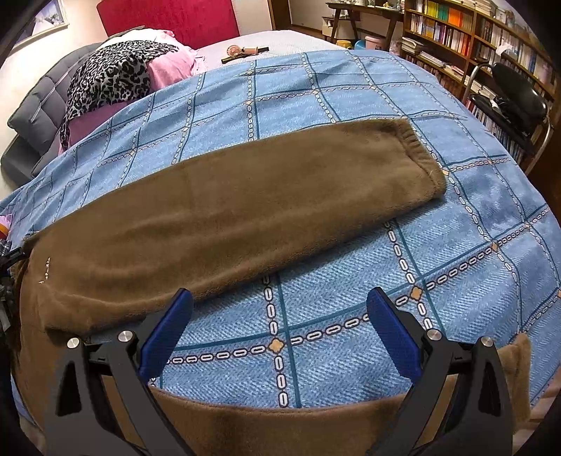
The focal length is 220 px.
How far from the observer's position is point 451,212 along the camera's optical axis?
194 millimetres

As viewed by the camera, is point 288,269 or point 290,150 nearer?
point 288,269

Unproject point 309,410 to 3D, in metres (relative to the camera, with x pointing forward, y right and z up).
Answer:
(0.124, 0.027, -0.143)

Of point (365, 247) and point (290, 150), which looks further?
point (290, 150)

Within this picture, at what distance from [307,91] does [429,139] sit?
24.5cm

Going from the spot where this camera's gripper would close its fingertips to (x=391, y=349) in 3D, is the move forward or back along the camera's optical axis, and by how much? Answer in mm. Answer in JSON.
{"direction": "back", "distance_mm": 49}

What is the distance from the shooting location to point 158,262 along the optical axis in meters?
0.22

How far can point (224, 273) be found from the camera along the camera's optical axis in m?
0.20

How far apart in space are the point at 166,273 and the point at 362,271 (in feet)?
0.67

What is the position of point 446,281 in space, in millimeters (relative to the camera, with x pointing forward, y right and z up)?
(159, 170, -51)

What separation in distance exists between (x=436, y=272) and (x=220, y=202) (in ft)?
0.83

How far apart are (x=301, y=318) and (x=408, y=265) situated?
116 millimetres

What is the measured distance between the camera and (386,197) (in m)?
0.21

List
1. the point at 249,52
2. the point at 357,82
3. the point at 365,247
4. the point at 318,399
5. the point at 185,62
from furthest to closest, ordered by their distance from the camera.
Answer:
the point at 249,52 → the point at 185,62 → the point at 357,82 → the point at 365,247 → the point at 318,399

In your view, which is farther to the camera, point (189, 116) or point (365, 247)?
point (189, 116)

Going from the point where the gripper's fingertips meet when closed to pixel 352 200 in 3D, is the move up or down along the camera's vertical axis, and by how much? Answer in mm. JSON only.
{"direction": "up", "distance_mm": 69}

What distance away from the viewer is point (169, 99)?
40.7 centimetres

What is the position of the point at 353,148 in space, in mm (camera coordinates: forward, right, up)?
(262, 105, 111)

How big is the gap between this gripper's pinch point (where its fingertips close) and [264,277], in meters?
0.07

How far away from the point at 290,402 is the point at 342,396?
43 mm

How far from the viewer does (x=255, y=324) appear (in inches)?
7.08

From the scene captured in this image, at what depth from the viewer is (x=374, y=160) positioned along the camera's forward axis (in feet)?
0.81

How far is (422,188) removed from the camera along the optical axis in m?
0.21

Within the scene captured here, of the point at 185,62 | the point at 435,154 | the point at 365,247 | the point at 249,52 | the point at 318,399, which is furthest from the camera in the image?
the point at 249,52

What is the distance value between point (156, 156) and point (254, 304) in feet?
1.04

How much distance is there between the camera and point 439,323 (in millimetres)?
141

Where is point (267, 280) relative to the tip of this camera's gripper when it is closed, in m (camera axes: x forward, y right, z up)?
(0.070, -0.010, -0.011)
